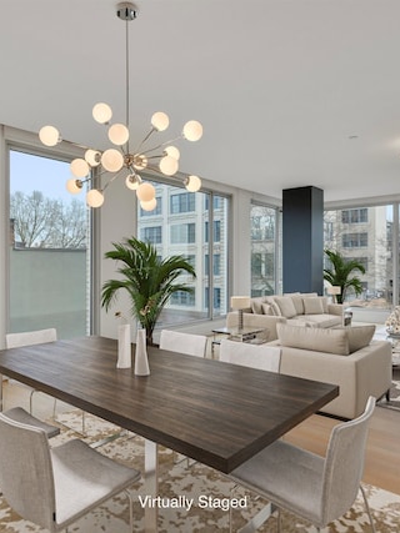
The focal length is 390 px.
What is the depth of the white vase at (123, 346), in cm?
217.6
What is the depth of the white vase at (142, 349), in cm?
205.7
